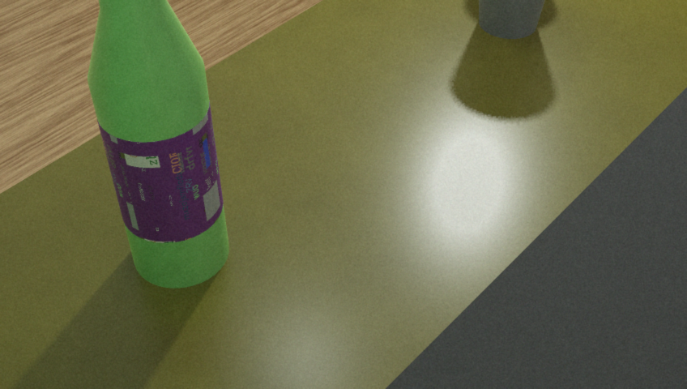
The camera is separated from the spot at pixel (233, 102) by 634 millimetres.
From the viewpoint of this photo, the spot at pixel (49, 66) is 1755 millimetres away.
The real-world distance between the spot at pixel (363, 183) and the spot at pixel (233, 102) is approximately 136 millimetres.
